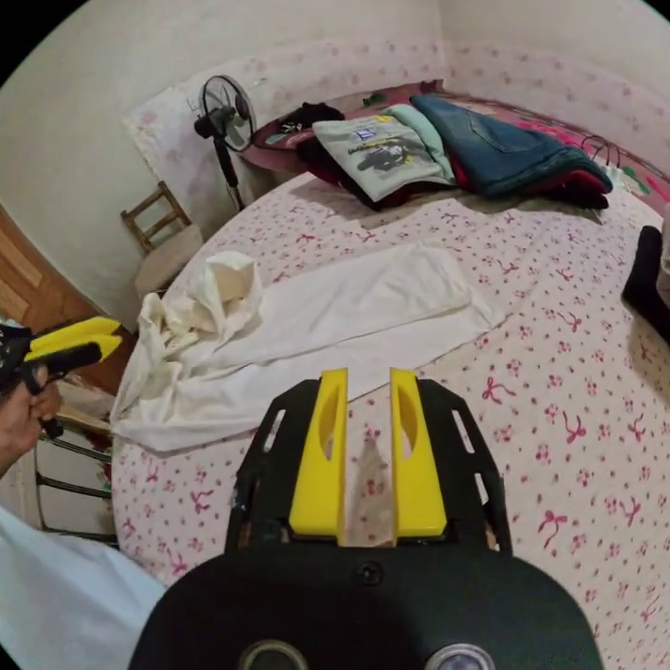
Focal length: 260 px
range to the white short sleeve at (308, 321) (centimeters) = 30.3
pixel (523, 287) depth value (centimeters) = 25.6
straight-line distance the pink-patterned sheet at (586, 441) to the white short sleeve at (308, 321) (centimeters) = 31.7
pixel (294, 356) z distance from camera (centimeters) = 28.0
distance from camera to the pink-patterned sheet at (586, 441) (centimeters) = 14.8
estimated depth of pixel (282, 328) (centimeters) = 30.7
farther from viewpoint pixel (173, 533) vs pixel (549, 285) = pixel (549, 285)
